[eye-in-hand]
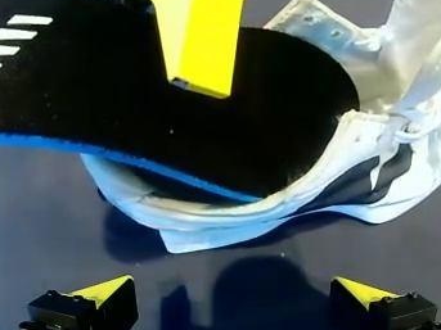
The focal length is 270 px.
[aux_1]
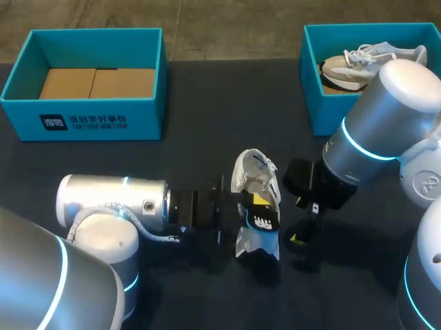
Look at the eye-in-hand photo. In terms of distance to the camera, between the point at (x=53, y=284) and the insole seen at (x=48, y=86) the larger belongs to the point at (x=53, y=284).
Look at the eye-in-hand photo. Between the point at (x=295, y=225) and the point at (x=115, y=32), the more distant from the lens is the point at (x=295, y=225).
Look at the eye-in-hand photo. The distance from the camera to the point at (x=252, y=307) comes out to 6.7 in.
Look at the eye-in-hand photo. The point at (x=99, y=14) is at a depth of 2.7 in.
